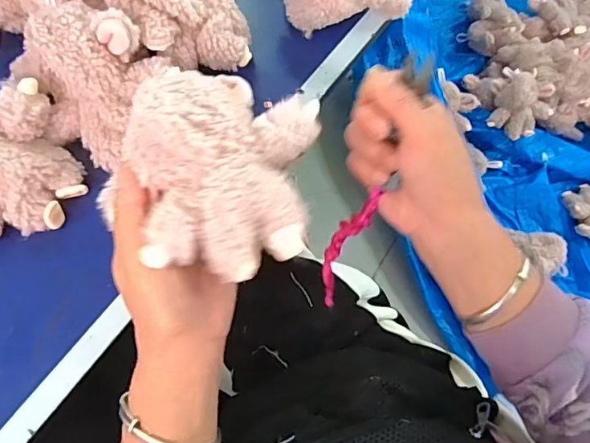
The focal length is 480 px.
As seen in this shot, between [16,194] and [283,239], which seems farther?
[16,194]

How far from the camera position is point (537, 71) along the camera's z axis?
90.0cm

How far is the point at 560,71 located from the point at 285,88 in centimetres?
73.2

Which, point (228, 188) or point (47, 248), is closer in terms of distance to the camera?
point (228, 188)

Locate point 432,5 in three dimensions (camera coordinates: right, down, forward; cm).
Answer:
(31.4, -49.6, 104.6)

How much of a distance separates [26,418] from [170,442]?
4.43 inches

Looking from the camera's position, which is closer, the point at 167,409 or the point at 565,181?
the point at 167,409

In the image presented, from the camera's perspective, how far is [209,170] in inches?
10.44

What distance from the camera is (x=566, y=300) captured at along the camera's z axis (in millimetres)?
358

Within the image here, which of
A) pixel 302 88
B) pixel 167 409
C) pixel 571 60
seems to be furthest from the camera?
pixel 571 60

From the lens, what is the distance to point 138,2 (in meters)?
0.340

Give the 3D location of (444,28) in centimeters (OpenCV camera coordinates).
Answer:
(33.8, -43.8, 104.1)

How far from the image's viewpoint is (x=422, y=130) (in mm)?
312

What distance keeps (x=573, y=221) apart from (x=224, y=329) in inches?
33.24

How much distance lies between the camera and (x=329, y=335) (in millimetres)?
452

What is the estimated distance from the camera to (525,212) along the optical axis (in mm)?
935

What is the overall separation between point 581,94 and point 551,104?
6.5 cm

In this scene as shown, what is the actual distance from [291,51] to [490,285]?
0.844 ft

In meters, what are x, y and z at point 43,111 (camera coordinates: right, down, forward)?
(-0.185, -0.082, 0.344)

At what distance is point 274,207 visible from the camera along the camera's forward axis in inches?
10.75

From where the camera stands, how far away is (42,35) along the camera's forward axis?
1.069 feet

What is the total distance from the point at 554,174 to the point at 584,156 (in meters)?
0.065

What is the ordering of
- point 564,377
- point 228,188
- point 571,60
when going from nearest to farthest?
point 228,188
point 564,377
point 571,60
